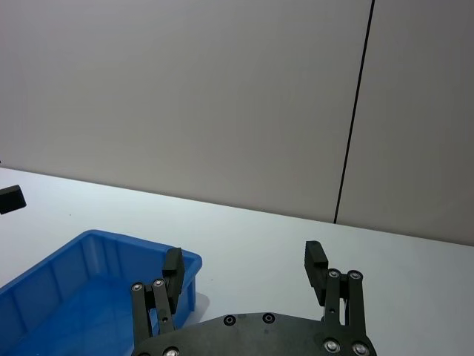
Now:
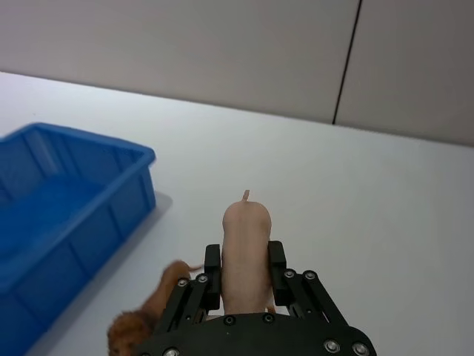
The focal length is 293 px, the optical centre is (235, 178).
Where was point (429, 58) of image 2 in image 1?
[407, 173]
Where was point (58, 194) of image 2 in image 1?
[104, 296]
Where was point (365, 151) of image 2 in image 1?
[367, 248]
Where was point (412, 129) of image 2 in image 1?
[402, 227]
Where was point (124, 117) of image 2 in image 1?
[151, 217]
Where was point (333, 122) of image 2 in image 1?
[335, 221]
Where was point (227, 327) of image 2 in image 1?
on the gripper
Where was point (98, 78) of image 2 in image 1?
[123, 180]
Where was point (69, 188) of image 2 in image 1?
[113, 289]
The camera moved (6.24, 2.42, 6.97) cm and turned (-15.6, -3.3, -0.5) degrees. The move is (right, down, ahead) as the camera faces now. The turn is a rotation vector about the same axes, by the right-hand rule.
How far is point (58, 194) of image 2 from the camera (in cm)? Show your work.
In image 1: (104, 296)
Lens distortion: small
Corrected for the turn = (104, 296) rotated by (15.6, 3.3, 0.5) degrees = (131, 208)
Parallax in x = 131 - 58 = 73 px
Pixels from centre = 131 - 235 = -104 px
Depth = (focal length × move right - pixels from centre × move ahead) / parallax = (293 × 6.24 - (-104) × 6.97) / 73 = (1828.32 - (-724.88)) / 73 = 2553.2 / 73 = 35.0 cm
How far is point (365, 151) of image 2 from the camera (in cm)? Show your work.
In image 1: (367, 248)
Lens distortion: small
Corrected for the turn = (367, 248) rotated by (15.6, 3.3, 0.5) degrees = (384, 169)
Parallax in x = 384 - 365 = 19 px
Pixels from centre = 384 - 235 = 149 px
Depth = (focal length × move right - pixels from centre × move ahead) / parallax = (293 × 6.24 - 149 × 6.97) / 19 = (1828.32 - 1038.53) / 19 = 789.79 / 19 = 41.6 cm
